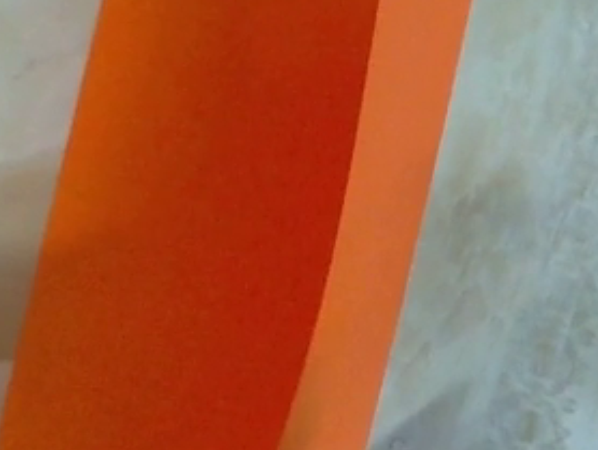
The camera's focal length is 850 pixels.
**What distance is the surface at (218, 100) from the camera at (m)? Reply in plain English.**
Approximately 0.122 m.

**Please tell me the depth of the surface at (117, 386) as seen from the camera. Use m. Reply in plain English.**
The surface at (117, 386) sits about 0.118 m away.

**Can you tell how far the surface at (521, 108) is from the camera (m)? Reply in plain English.**
It's roughly 0.248 m from the lens.

**Find the depth of the surface at (592, 237). Use m. Reply in plain English.**
It's about 0.392 m away.

**Depth-wise, the surface at (493, 265) or the surface at (18, 65): which comes first? Reply in plain English.**
The surface at (18, 65) is closer.

